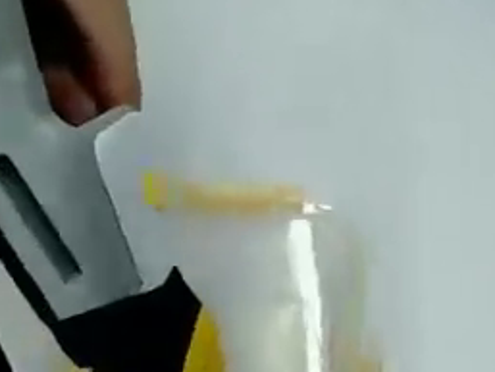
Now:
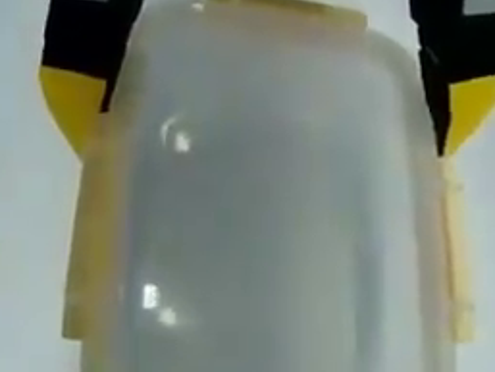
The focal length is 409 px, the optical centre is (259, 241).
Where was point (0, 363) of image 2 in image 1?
[293, 250]
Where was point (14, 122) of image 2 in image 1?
[282, 94]
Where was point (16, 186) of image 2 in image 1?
[295, 133]
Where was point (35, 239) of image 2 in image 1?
[317, 166]
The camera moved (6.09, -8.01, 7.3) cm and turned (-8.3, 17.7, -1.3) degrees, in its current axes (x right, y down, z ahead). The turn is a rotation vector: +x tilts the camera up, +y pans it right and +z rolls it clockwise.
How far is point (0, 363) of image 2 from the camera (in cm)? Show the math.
In image 1: (293, 250)
Lens distortion: too large to triangulate
Depth ~ 14.5 cm
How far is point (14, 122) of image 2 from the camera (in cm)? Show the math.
In image 1: (282, 94)
Lens distortion: too large to triangulate
Depth ~ 17.1 cm
